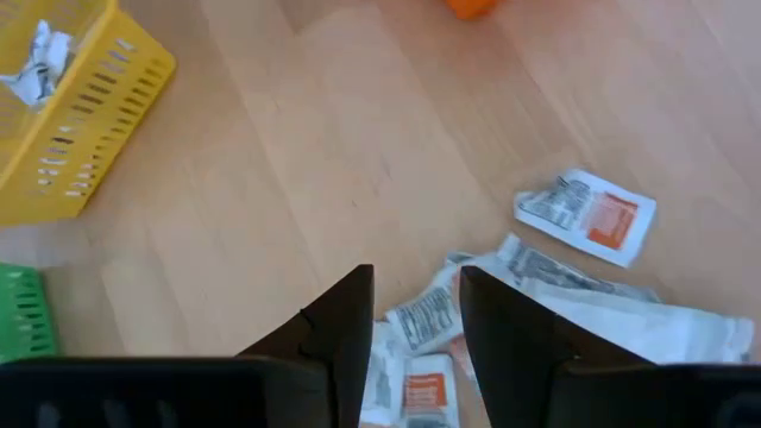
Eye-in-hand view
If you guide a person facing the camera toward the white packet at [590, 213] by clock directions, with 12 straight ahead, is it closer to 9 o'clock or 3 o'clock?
9 o'clock

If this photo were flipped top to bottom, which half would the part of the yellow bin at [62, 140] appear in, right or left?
left

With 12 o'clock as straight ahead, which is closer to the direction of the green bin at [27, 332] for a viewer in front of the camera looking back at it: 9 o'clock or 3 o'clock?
3 o'clock

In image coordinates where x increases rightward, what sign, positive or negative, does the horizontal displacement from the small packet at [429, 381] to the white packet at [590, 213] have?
positive

